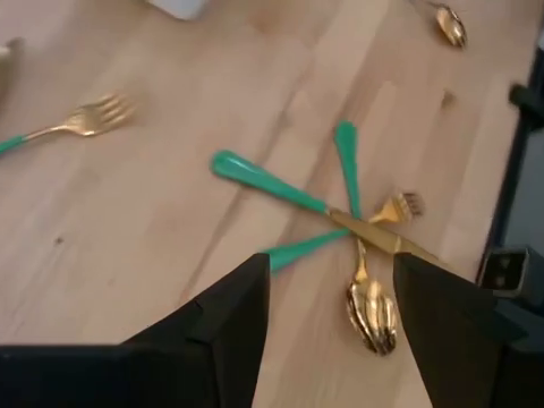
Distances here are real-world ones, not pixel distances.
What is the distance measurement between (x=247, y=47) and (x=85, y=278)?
23.4 cm

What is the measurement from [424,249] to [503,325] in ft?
0.903

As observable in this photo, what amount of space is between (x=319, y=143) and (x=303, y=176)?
3.6 centimetres

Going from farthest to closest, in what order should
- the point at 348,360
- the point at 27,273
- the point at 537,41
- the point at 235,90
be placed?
1. the point at 537,41
2. the point at 235,90
3. the point at 348,360
4. the point at 27,273

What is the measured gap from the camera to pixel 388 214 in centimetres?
31.5

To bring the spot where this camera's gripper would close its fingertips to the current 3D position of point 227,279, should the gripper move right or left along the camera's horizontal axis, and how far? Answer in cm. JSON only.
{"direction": "left", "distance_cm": 2.8}

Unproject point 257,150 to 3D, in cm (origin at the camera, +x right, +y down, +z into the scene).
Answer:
(-1.1, -4.5, 31.3)

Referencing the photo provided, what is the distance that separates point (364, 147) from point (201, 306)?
0.291m

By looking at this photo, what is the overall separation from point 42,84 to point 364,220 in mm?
277

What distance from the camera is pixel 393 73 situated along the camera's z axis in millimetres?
367

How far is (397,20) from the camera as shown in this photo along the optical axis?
1.266 ft

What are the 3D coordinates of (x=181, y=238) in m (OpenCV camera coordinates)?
(-0.067, 0.026, 0.282)

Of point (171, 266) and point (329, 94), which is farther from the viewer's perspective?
point (329, 94)

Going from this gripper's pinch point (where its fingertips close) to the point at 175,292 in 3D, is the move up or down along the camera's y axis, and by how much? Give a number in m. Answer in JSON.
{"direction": "down", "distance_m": 0.045}

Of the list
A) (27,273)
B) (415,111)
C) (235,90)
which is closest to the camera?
(27,273)

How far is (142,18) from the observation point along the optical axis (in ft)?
1.050

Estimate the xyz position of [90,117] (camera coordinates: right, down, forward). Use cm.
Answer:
(-13.7, -6.6, 28.7)

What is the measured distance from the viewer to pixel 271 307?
283 mm

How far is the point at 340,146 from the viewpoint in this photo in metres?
0.329

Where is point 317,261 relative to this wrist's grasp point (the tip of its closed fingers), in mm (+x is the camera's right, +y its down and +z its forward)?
(20, 27, 191)

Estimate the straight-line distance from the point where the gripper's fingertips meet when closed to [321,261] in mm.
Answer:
195

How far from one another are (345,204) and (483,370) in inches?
10.25

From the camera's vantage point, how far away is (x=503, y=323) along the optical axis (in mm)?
61

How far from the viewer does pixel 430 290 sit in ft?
0.258

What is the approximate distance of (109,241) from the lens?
27.0 centimetres

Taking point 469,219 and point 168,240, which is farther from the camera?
point 469,219

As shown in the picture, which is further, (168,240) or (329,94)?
(329,94)
